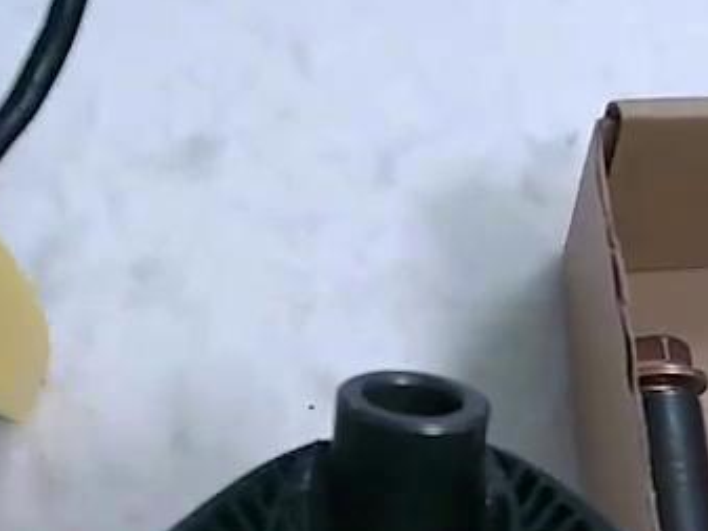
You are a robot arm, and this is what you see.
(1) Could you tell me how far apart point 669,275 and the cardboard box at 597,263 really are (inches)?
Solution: 1.7 inches
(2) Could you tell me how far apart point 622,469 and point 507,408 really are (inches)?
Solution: 1.8 inches
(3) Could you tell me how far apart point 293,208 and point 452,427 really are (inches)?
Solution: 4.4 inches
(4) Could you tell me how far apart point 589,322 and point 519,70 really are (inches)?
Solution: 3.3 inches
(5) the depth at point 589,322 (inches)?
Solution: 6.9 inches
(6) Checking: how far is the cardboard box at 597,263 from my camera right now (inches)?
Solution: 6.6 inches
